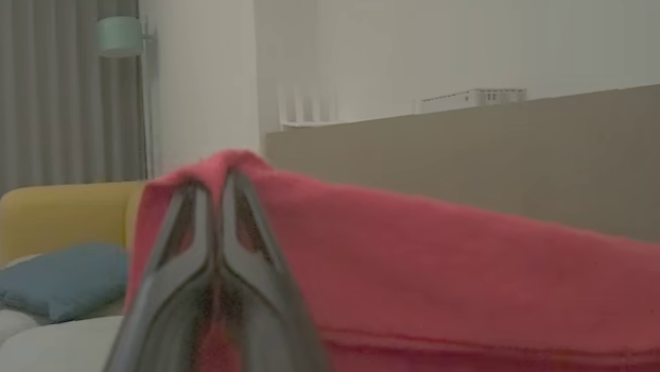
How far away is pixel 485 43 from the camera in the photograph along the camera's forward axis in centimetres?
140.3

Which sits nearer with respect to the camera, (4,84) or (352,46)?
(352,46)

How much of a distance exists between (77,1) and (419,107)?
299.1cm

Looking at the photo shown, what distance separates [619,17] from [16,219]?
8.396ft

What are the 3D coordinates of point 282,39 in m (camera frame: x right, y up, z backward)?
(-0.175, 0.552, -1.940)

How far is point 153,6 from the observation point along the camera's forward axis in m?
3.188

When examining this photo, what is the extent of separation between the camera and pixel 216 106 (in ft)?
7.476

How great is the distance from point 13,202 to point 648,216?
8.547ft

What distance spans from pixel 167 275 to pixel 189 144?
104.84 inches

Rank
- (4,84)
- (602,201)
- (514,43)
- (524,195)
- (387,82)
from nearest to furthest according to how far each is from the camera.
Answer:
(602,201)
(524,195)
(514,43)
(387,82)
(4,84)

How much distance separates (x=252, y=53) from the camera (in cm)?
192.4

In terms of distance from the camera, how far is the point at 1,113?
3.062 metres

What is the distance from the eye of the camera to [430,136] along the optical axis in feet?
3.907

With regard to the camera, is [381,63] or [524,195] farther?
[381,63]

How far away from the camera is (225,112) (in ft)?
7.192

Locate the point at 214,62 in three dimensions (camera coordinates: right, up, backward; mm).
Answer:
(-512, 559, -2270)

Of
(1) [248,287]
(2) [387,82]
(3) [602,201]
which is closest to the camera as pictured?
(1) [248,287]

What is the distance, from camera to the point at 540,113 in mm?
968

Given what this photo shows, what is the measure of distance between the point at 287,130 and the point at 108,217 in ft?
4.267

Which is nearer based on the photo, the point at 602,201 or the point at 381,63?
the point at 602,201

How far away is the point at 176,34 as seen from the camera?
9.003 feet

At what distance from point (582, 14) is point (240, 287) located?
51.02 inches

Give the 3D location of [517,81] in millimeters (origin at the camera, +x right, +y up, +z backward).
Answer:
(437, 253, -1343)
